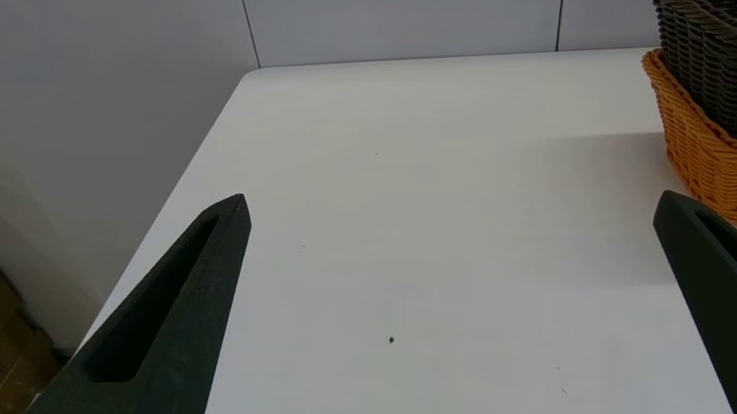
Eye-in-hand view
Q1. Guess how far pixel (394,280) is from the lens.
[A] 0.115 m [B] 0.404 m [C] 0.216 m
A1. B

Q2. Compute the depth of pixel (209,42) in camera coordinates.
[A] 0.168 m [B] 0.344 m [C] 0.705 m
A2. C

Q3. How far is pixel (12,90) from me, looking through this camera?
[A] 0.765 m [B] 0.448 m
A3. A

